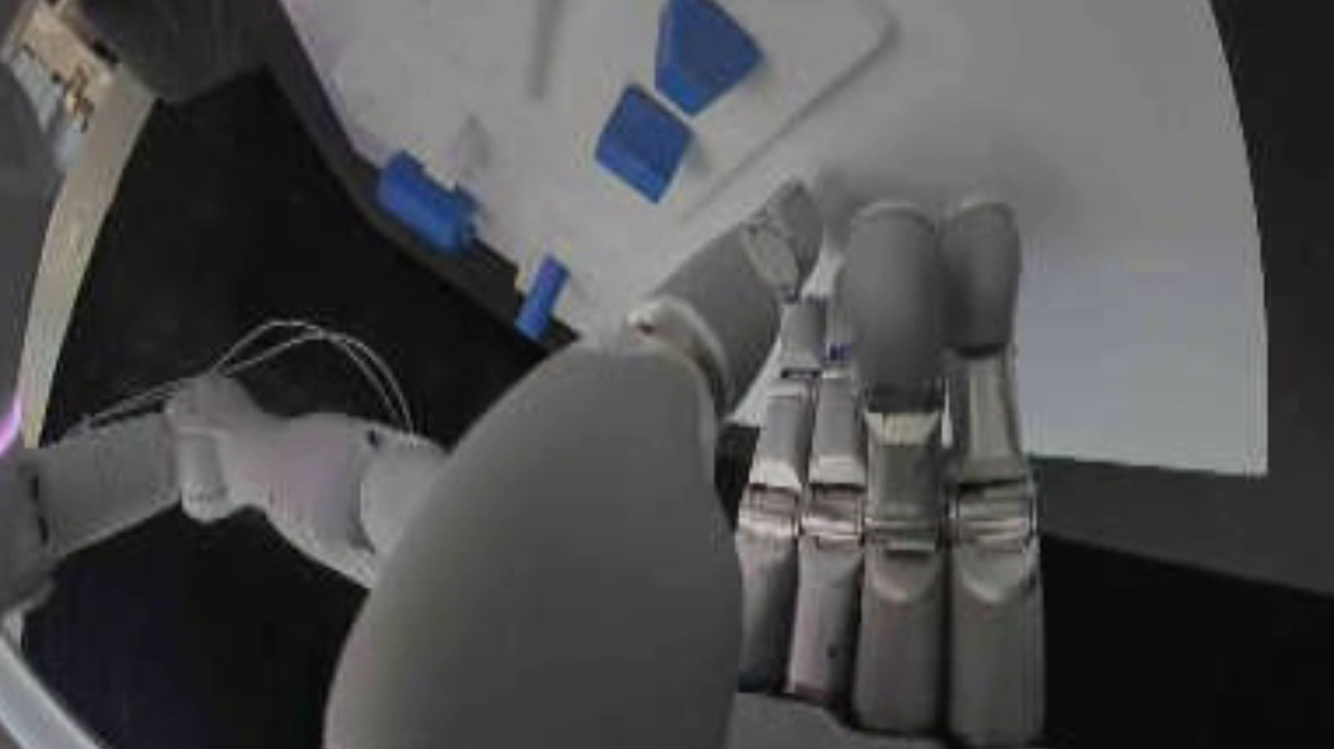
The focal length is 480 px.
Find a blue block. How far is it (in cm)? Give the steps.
Pixel: (702, 54)
Edge pixels: (662, 20), (729, 87)
Span in the image = sqrt((729 - 662)^2 + (87 - 20)^2) = 95 px
Actual span: about 1.6 cm
Distance = focal length * actual span / span in the image = 480 * 1.6 / 95 = 8.1 cm
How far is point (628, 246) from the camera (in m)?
0.20
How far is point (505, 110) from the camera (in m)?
0.15
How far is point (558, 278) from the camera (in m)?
0.23
